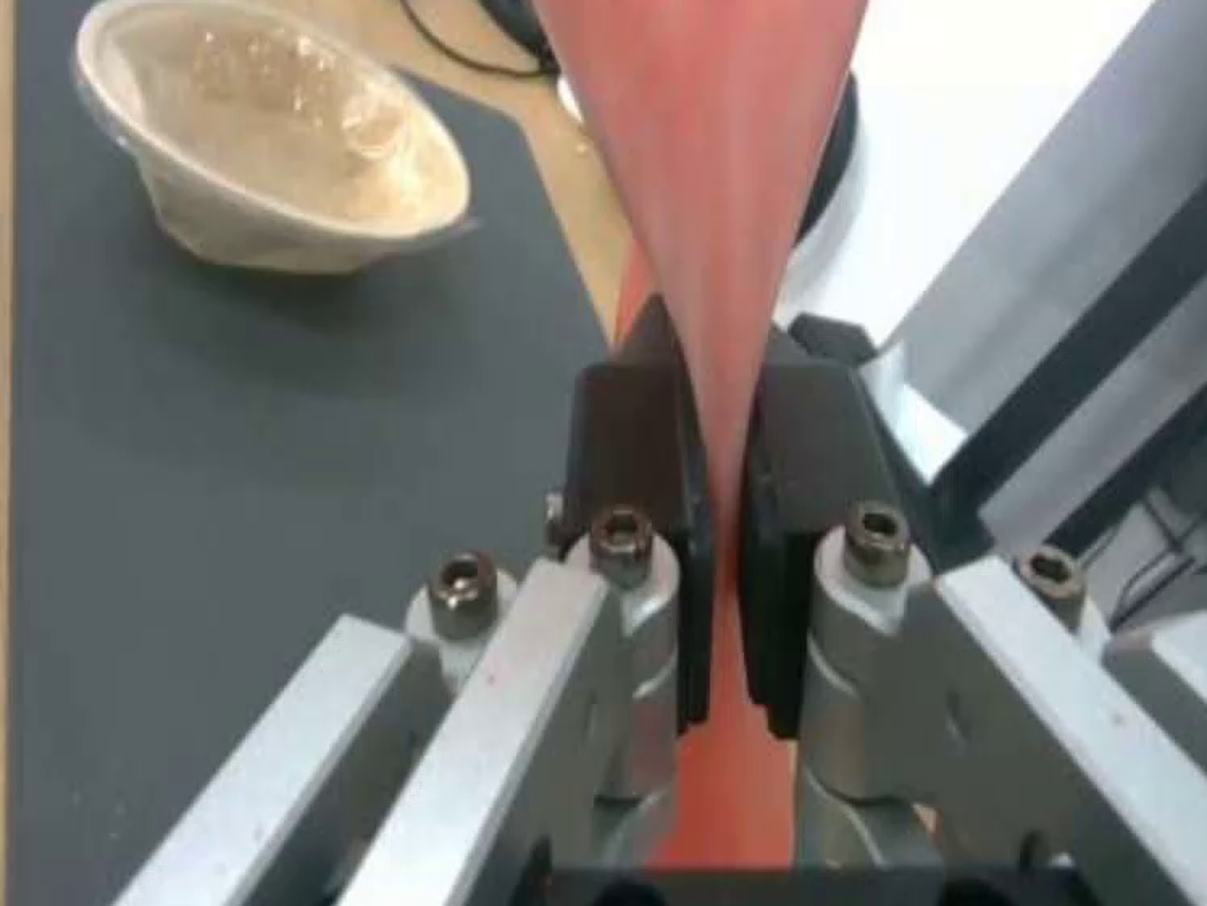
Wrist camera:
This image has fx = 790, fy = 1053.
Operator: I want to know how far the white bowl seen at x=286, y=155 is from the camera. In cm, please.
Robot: Around 48.8 cm
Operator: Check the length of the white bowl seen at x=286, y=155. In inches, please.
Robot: Around 8.1 in
